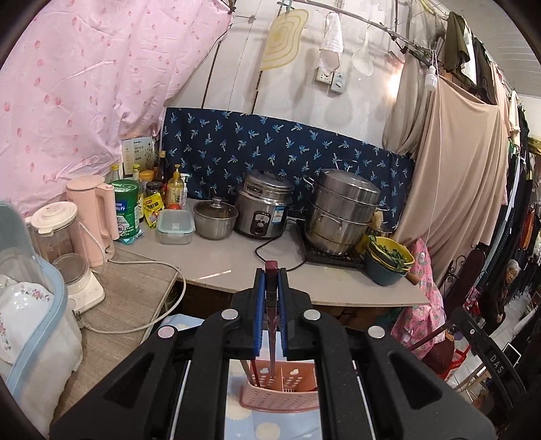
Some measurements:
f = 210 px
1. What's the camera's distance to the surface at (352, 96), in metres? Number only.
1.004
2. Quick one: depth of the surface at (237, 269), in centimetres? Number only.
69.4
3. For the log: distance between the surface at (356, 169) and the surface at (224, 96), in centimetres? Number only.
83.8
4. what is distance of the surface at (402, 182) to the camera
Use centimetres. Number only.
102.9
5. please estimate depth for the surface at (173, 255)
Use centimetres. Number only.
66.5
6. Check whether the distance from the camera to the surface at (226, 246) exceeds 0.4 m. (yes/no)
Yes.
